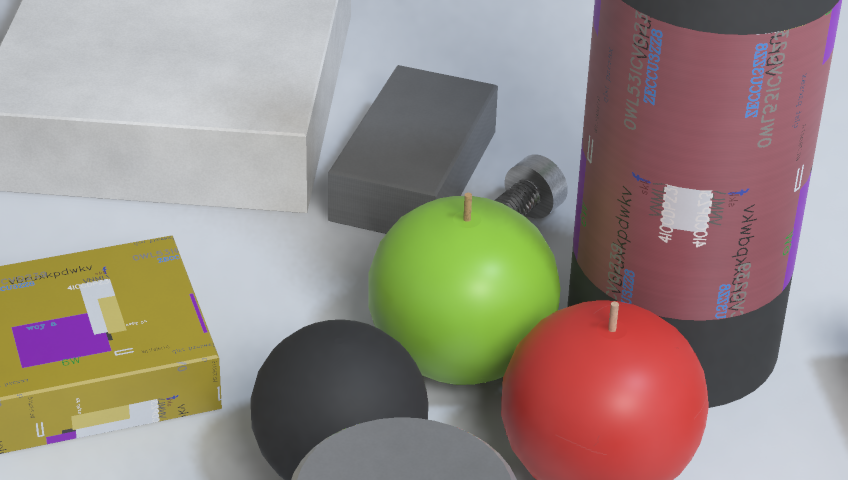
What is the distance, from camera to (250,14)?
0.796m

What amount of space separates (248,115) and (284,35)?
0.058 meters

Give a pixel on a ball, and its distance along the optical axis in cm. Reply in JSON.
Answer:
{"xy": [330, 388], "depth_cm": 59.7}

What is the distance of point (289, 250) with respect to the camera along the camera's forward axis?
0.734 m

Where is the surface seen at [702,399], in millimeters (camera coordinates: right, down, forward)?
(87, 50, 612)

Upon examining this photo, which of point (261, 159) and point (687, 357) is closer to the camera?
point (687, 357)

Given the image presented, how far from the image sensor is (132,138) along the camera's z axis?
73.7 cm

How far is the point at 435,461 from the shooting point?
0.512 meters

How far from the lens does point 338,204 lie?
2.431 ft

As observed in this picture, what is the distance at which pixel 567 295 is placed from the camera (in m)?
0.717

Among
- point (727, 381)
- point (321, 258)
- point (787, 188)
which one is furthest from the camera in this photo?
point (321, 258)

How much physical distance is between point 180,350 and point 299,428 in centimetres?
7.1

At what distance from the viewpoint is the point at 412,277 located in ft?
2.108

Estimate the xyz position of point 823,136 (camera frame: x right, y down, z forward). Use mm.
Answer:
(164, -42, 802)

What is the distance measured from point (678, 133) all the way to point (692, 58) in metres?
0.028

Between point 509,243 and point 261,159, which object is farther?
point 261,159

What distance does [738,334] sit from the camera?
65.3 centimetres

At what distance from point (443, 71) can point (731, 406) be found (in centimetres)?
22.9
